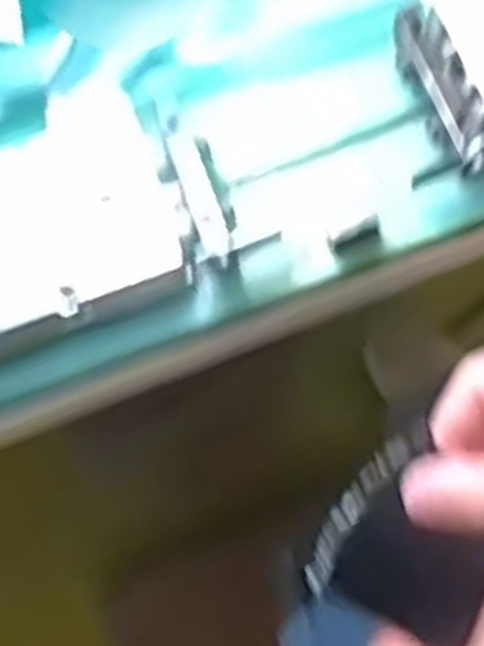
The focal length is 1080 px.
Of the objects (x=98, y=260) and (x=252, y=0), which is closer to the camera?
(x=98, y=260)

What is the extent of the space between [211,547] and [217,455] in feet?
0.305

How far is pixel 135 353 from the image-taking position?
34.8 cm

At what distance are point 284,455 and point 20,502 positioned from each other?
0.265 meters

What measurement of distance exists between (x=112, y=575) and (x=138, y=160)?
779 millimetres

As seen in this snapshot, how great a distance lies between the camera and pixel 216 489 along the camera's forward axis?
109.1 centimetres

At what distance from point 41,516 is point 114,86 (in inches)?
29.02

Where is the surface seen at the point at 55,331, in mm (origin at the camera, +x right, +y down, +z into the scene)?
(-56, 3, 336)

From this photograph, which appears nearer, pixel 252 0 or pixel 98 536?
pixel 252 0

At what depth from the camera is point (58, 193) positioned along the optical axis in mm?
340

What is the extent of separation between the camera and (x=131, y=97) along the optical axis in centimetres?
34.5

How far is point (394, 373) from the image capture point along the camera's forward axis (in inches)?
40.49

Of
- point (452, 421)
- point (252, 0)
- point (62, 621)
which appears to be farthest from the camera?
point (62, 621)

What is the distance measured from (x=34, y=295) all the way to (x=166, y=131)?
0.064 meters

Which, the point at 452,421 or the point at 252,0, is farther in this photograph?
the point at 252,0

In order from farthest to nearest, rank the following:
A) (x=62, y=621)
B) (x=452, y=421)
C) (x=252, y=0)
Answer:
(x=62, y=621)
(x=252, y=0)
(x=452, y=421)

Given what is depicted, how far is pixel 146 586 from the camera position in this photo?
1.066 m

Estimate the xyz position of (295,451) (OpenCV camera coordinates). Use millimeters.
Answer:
(55, 132, 1108)

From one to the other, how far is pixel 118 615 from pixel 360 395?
32.4 centimetres

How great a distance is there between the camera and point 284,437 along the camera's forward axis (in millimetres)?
1107

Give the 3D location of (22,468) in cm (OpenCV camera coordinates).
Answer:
(-20.2, 13.5, 102.2)

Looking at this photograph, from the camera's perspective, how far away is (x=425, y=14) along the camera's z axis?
335 millimetres

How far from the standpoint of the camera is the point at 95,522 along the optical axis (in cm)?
104.8
